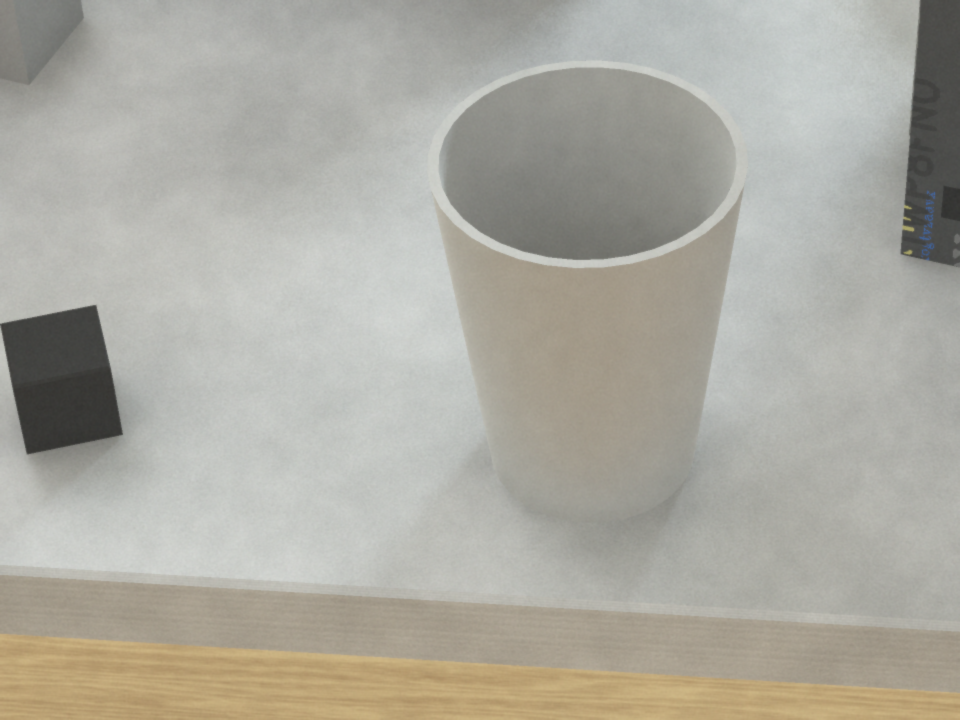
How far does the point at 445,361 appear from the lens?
2.840 feet

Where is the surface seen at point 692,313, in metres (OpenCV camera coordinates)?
(0.056, -0.012, 0.761)

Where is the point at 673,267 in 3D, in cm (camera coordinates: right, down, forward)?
(5.0, -2.4, 74.0)

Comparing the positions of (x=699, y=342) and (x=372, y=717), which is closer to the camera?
(x=699, y=342)

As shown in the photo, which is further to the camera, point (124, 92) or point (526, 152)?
point (124, 92)

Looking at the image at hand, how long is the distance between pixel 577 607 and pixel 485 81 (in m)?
0.23

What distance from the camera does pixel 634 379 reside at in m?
0.77

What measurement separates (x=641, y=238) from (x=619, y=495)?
7.4 cm

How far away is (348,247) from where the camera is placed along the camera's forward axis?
0.90 metres

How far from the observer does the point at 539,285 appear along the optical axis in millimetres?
739

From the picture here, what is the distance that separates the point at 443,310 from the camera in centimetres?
88.2

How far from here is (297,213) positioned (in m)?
0.92

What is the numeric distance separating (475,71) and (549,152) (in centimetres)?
16.7

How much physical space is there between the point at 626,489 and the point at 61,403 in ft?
0.55

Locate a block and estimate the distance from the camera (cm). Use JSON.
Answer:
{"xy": [61, 379], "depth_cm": 82.7}

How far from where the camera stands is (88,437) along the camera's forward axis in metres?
0.84

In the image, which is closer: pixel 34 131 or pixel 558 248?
pixel 558 248

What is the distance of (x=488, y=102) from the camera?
2.575ft
